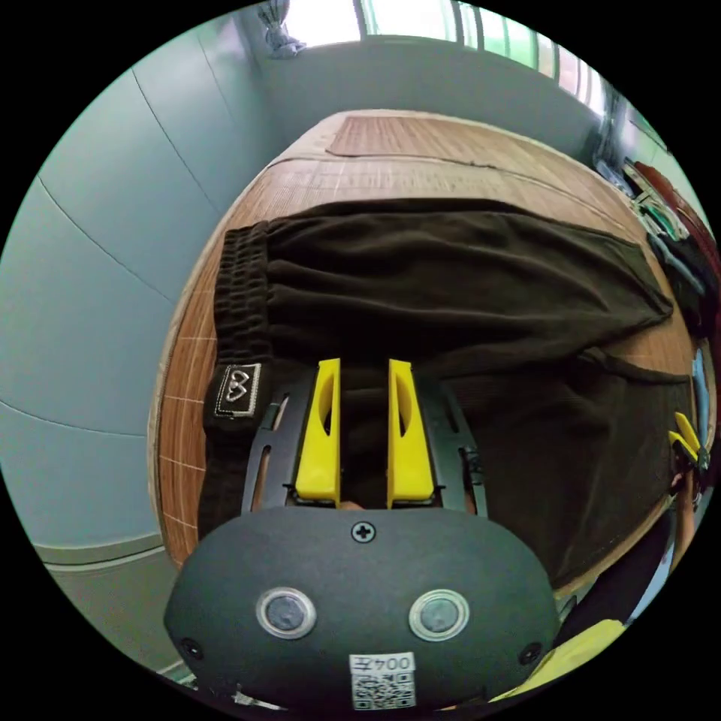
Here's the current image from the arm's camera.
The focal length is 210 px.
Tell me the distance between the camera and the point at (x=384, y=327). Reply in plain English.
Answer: In camera coordinates, the point at (x=384, y=327) has a depth of 0.176 m.
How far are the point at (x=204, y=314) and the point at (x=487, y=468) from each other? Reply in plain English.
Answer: distance from the point at (x=204, y=314) to the point at (x=487, y=468) is roughly 0.307 m
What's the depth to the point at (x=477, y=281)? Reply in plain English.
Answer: The camera sees the point at (x=477, y=281) at a depth of 0.189 m.
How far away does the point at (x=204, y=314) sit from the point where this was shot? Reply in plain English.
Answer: The point at (x=204, y=314) appears at a camera distance of 0.188 m.
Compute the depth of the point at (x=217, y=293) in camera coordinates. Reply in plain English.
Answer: The point at (x=217, y=293) appears at a camera distance of 0.167 m.
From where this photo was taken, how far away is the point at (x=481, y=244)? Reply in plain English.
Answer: The camera sees the point at (x=481, y=244) at a depth of 0.203 m.
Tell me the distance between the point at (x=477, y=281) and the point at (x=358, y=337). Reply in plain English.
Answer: From the point at (x=477, y=281) to the point at (x=358, y=337) it is 0.137 m.
